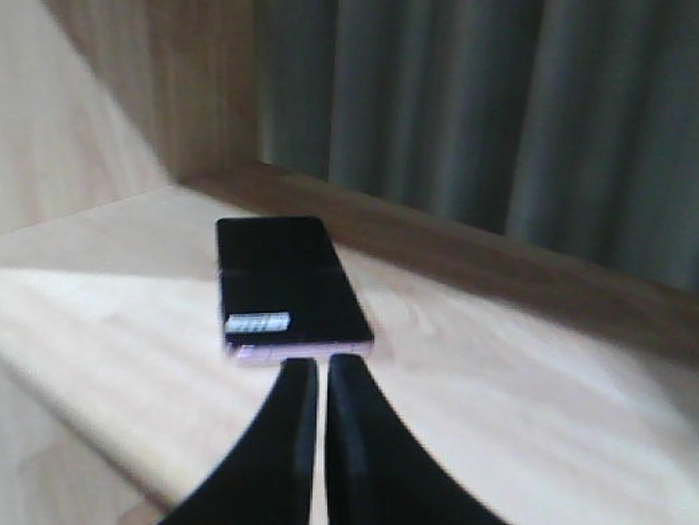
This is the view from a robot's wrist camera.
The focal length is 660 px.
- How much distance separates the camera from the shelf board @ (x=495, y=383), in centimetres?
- 32.8 cm
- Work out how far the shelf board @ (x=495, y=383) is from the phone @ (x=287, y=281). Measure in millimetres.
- 139 mm
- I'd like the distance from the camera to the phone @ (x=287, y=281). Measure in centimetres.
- 40.2 cm
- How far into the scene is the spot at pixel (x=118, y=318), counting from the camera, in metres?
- 0.363 m
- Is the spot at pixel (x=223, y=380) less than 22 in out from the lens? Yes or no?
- Yes
